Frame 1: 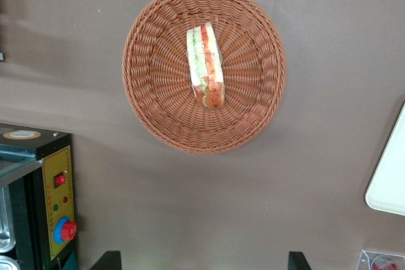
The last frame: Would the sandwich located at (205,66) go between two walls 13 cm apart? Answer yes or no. Yes.
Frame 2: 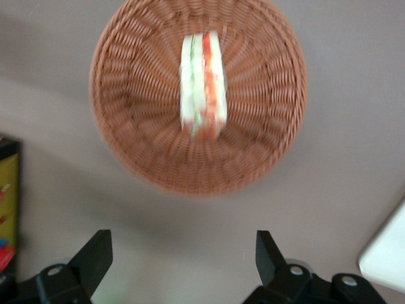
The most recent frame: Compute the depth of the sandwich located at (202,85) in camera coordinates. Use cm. 27.7 cm.
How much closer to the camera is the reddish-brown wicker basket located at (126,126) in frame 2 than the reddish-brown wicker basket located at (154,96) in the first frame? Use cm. 18.0 cm.
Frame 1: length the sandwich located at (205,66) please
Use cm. 14.9 cm.
